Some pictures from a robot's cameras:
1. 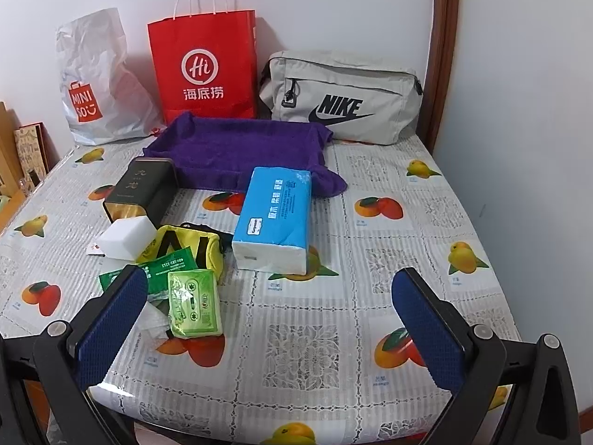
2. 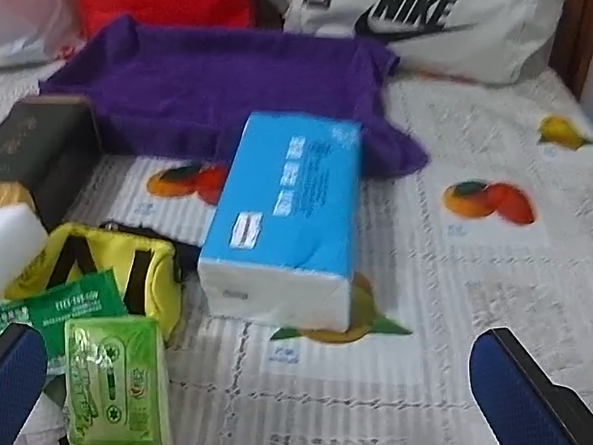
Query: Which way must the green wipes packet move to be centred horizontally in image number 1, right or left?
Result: right
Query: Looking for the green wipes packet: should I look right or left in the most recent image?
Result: left
